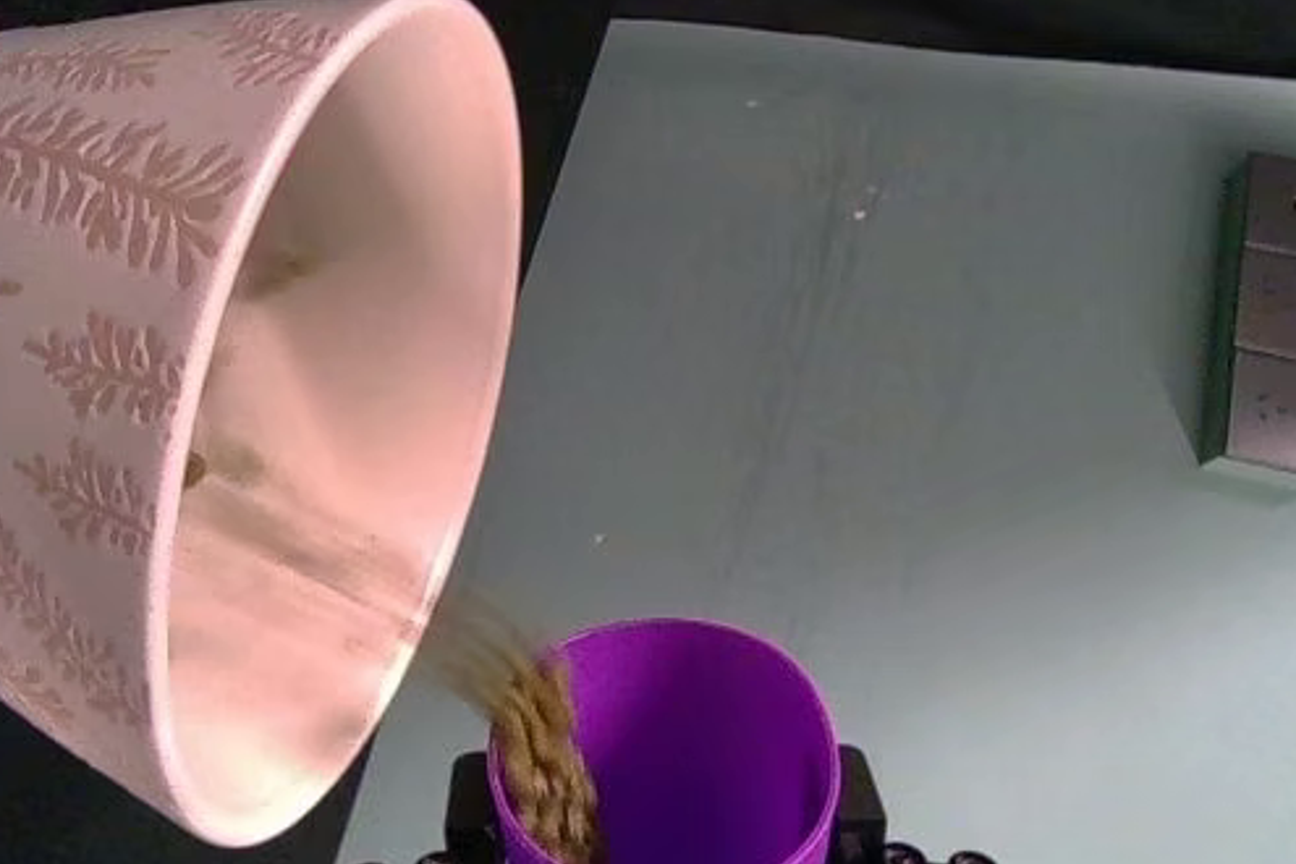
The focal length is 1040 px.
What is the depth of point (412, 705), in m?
0.761
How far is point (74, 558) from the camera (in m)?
0.110
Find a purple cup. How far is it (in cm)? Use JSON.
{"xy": [702, 723], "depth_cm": 16.4}
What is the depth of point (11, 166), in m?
0.119
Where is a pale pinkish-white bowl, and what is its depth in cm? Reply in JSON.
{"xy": [9, 244], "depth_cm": 11.5}
